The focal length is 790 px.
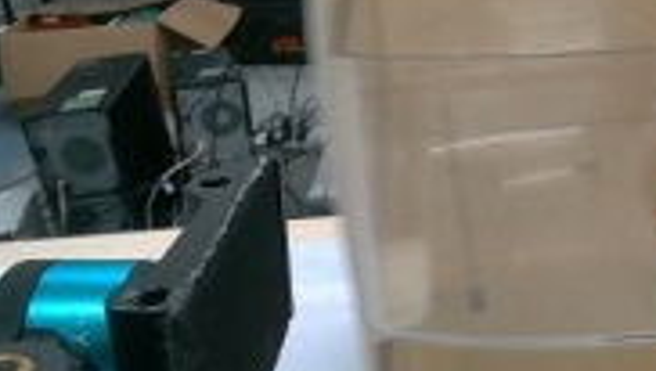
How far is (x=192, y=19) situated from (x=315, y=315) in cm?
247.7

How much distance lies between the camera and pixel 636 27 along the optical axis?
273 mm

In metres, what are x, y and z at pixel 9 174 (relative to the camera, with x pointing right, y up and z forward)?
(-0.827, 0.028, 2.192)

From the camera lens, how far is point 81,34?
2.525 m

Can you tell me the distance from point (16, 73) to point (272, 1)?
2.747 ft

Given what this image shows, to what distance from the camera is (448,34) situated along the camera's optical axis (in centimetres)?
27.8

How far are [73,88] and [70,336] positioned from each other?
1.753 m

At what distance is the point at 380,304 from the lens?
0.153 meters

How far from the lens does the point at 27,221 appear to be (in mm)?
1646

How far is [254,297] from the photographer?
91 millimetres

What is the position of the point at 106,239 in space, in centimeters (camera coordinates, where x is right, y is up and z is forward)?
(-12.0, -3.0, 45.2)

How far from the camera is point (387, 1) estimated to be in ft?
0.896

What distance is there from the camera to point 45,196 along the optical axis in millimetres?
1623

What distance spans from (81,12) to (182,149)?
4.416 feet

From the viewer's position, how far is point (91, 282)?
0.265 feet

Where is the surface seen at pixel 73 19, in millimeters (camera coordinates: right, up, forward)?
(-860, 571, 2834)
